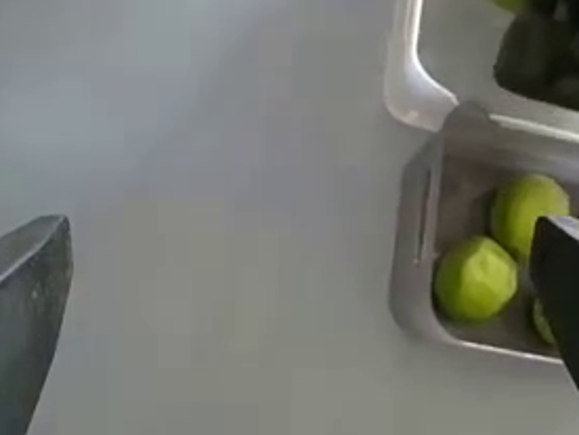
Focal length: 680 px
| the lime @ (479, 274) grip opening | 5.3 cm. |
